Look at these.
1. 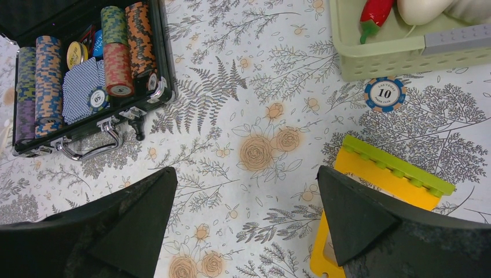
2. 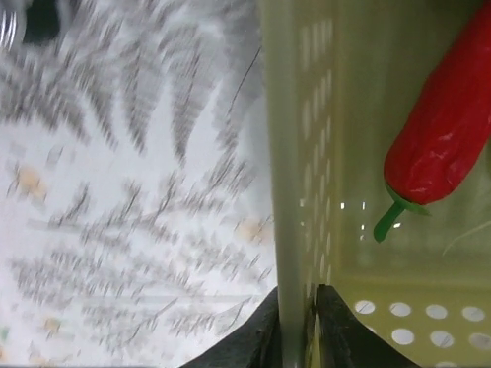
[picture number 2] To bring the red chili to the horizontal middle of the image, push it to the left.
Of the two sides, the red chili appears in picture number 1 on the right.
